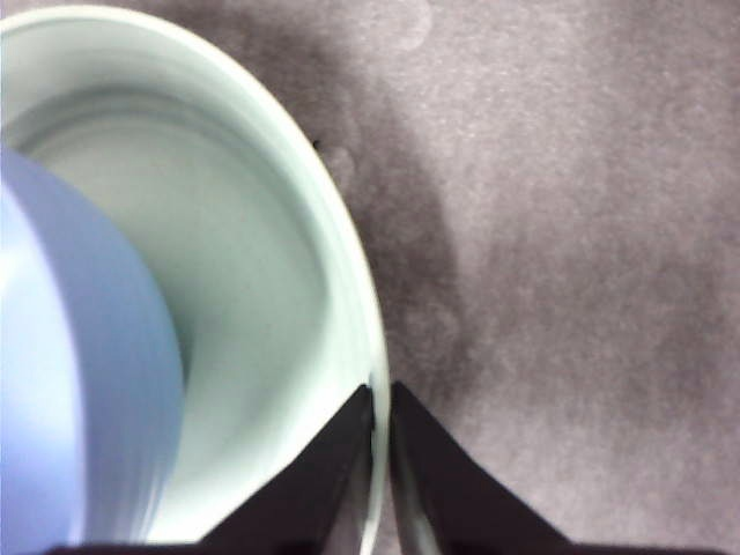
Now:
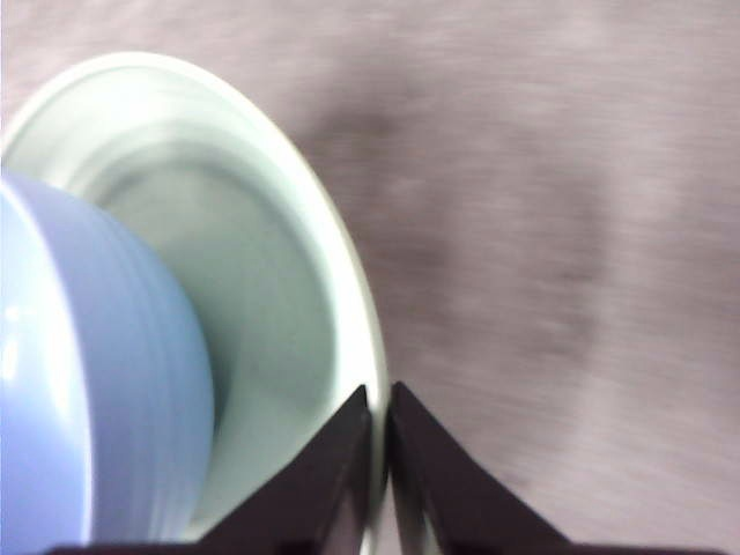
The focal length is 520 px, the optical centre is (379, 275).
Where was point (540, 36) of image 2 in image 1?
out of view
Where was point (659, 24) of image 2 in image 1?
out of view
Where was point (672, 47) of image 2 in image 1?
out of view
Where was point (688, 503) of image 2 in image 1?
hidden
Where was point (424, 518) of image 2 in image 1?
on the gripper
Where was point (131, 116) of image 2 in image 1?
out of view
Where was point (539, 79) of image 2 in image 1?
out of view
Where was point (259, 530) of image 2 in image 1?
on the gripper
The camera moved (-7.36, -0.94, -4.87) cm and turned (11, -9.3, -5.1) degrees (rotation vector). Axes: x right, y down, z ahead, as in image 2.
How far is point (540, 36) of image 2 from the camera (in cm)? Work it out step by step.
Same point in image 1: out of view, so can't triangulate
Depth by eye ≈ 23.5 cm
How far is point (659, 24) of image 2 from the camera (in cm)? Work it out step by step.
Same point in image 1: out of view, so can't triangulate
Depth by eye ≈ 21.1 cm
